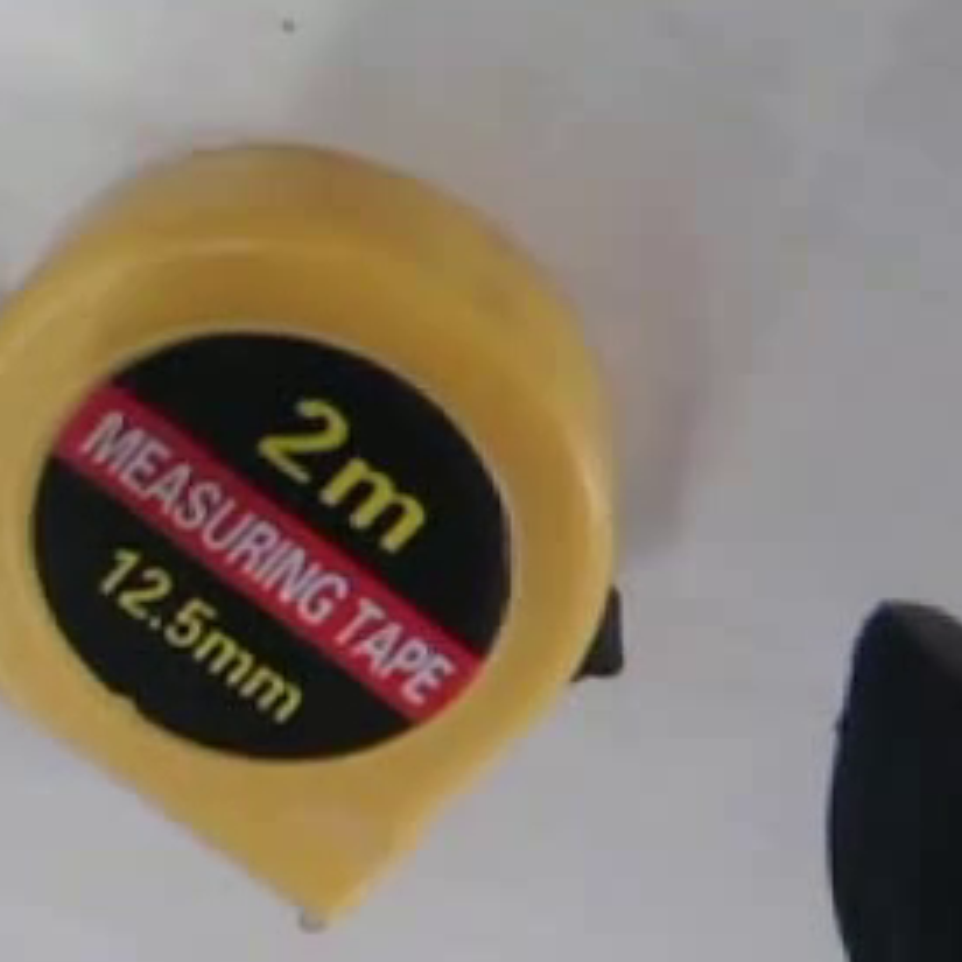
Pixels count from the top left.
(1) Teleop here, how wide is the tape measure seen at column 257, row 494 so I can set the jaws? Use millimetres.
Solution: Approx. 57 millimetres
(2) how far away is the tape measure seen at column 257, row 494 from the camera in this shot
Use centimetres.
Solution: Approx. 14.2 centimetres
